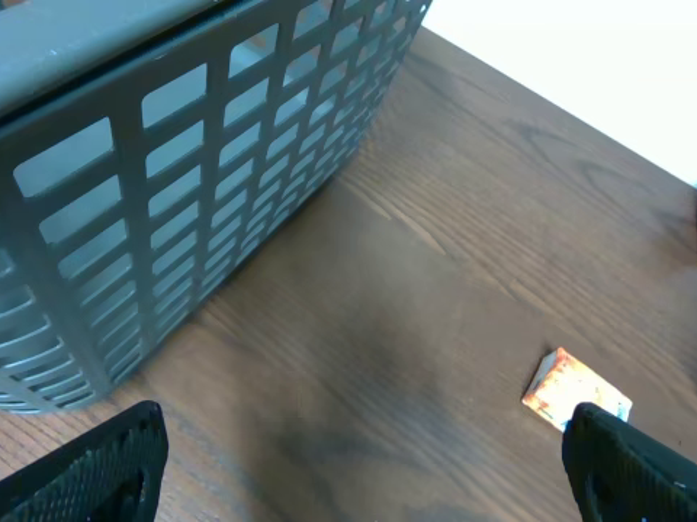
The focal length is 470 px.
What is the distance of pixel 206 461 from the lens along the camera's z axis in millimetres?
298

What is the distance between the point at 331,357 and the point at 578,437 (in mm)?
275

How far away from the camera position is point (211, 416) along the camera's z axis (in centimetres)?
31.3

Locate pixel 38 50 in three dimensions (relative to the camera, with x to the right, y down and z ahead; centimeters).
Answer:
(-5.0, -3.4, 7.7)

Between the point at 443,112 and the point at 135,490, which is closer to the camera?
the point at 135,490

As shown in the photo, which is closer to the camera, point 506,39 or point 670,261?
point 670,261

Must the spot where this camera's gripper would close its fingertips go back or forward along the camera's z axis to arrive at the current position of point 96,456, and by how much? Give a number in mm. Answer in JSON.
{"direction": "back", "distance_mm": 21}

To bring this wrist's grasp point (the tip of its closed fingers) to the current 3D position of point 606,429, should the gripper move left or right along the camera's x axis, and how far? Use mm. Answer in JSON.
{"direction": "right", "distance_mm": 43}

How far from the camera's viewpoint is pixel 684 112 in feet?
1.790

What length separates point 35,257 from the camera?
13.5 centimetres

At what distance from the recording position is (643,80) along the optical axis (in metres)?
0.545

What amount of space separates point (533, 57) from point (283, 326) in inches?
18.76

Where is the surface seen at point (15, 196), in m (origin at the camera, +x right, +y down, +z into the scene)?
(-0.077, -0.015, 0.110)

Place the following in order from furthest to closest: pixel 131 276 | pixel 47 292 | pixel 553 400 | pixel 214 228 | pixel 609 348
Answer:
pixel 609 348
pixel 553 400
pixel 214 228
pixel 131 276
pixel 47 292

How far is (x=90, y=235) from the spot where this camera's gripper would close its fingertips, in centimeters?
10.9

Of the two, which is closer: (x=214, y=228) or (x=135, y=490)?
(x=135, y=490)

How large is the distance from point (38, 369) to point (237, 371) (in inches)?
5.66

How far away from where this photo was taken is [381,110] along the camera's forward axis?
0.517m

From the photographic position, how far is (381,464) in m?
0.323

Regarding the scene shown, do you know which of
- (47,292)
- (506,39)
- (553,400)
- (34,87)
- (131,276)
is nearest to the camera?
(34,87)

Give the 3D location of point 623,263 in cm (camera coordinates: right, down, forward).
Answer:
(29.3, 0.2, 49.0)

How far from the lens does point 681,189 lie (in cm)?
58.9

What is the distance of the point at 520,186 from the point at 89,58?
49.0 centimetres

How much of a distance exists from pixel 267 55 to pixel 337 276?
0.778ft

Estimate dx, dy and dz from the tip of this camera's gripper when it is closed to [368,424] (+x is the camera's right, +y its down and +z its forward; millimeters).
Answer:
(12, 83, 241)

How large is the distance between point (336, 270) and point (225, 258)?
11.0 centimetres

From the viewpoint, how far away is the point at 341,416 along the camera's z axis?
0.334 meters
